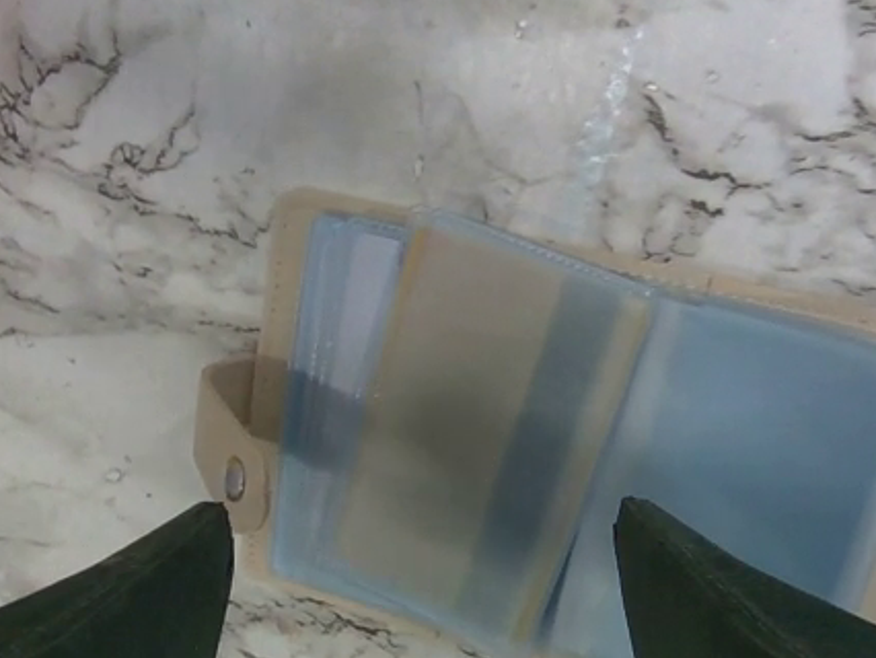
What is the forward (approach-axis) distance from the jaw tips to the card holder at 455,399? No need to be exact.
Around 4 centimetres.
